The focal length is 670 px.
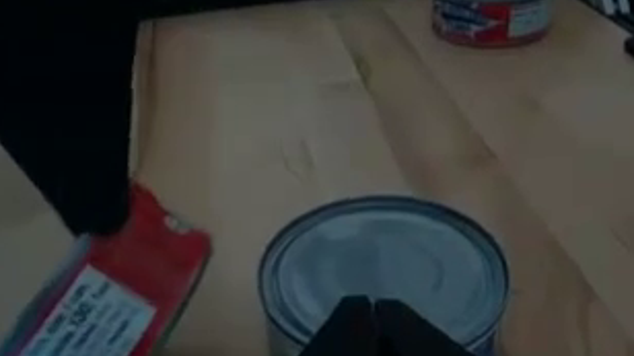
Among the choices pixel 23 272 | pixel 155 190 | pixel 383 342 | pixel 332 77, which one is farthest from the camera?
pixel 332 77

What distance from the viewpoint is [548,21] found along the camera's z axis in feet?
1.554

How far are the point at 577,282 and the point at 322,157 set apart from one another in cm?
14.9

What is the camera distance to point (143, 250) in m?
0.182

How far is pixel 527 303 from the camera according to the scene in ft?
0.849

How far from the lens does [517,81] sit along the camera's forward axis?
422 millimetres

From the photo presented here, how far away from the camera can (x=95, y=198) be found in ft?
0.569

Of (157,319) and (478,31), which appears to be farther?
(478,31)

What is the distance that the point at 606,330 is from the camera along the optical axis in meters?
0.244

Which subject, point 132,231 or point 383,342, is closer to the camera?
point 383,342

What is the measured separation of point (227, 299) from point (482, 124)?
7.39 inches

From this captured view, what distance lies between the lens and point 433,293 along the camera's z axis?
8.73 inches

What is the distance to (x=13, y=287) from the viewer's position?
0.935 feet

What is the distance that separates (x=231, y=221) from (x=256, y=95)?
0.437 ft

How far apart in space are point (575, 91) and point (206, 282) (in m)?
0.256

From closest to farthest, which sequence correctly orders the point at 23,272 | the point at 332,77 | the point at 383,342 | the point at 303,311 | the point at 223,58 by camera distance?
the point at 383,342 < the point at 303,311 < the point at 23,272 < the point at 332,77 < the point at 223,58

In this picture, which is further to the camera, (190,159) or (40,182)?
(190,159)

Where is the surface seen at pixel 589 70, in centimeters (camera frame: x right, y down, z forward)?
(17.4, -6.8, 42.7)

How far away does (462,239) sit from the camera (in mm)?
242

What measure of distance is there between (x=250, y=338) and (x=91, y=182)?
4.14 inches

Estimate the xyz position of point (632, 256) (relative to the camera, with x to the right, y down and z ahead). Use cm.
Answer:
(13.3, 3.3, 27.7)

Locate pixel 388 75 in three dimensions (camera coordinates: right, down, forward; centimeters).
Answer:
(4.6, -6.6, 44.0)

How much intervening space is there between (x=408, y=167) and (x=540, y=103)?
0.105m
